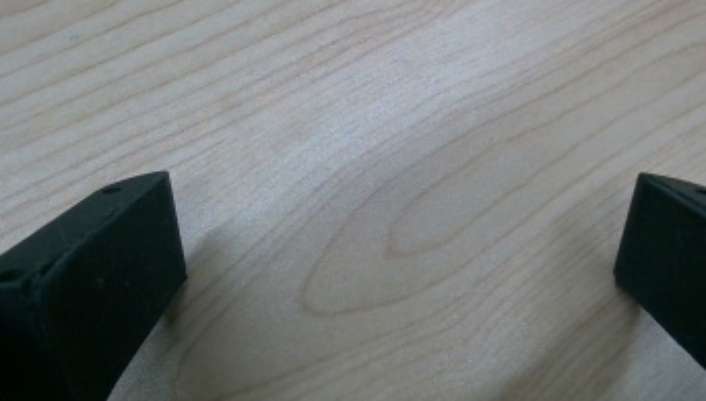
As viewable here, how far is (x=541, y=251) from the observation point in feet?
0.313

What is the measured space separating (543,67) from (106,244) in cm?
10.6

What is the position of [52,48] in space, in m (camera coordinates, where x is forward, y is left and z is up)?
(0.118, 0.078, 0.039)

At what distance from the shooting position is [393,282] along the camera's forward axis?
9.3cm

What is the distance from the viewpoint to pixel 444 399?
84mm

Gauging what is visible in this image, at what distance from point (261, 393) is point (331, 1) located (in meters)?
0.100

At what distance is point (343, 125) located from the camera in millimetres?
108

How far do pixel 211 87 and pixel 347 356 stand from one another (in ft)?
0.238

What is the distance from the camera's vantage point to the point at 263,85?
11.3 cm

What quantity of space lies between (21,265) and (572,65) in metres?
0.121

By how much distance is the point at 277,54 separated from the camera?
0.382 feet

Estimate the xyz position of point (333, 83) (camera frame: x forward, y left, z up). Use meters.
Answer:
(0.113, 0.005, 0.029)

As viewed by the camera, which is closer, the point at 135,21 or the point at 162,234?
the point at 162,234

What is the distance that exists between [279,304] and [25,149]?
0.072 metres

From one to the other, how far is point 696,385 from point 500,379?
0.127 feet

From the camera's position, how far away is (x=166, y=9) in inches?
4.84

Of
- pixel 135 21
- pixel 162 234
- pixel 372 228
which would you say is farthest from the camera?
pixel 135 21

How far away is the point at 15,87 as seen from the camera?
0.373 ft

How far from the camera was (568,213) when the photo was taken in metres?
0.098

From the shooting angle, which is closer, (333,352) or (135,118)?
(333,352)

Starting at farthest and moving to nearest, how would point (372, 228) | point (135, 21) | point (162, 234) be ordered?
1. point (135, 21)
2. point (372, 228)
3. point (162, 234)

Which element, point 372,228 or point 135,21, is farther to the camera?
point 135,21

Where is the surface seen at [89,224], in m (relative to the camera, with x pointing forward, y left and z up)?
(0.063, 0.037, -0.003)
